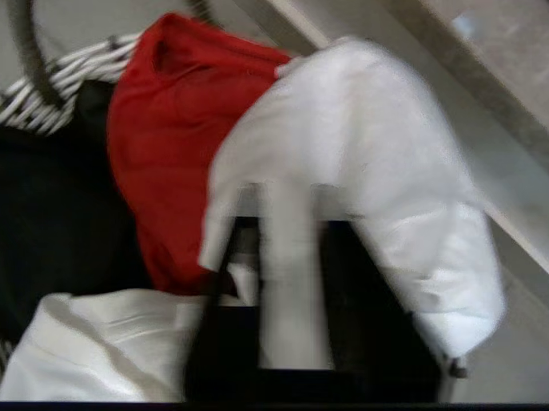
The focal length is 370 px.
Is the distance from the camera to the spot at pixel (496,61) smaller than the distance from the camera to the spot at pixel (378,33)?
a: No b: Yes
b: Yes
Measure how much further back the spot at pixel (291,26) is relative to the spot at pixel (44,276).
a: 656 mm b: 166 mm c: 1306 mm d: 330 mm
d: 330 mm
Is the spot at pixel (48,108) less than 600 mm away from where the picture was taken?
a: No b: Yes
b: Yes
